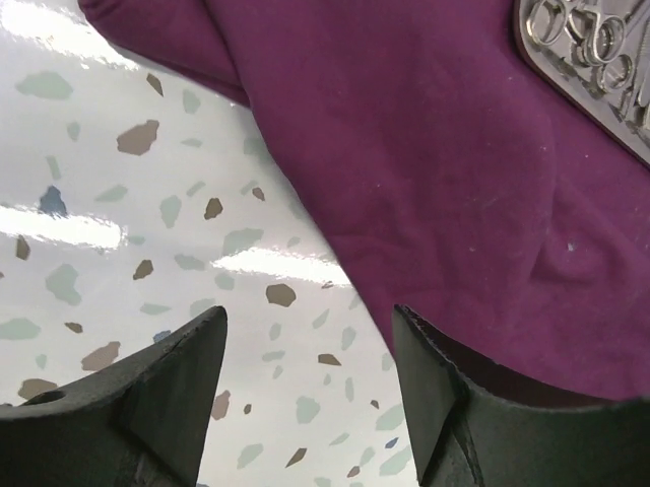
the cloth at pixel (406, 152) depth estimate (millimeters): 220
distance camera to the surface at (217, 120) (millimeters): 200
viewer distance to the surface at (120, 267) (millimeters): 203
depth reading for the surface at (67, 293) (millimeters): 198
the surface at (420, 119)/the surface at (385, 253) farther from lens: surface at (385, 253)
the surface at (352, 33) camera distance (millimeters): 190
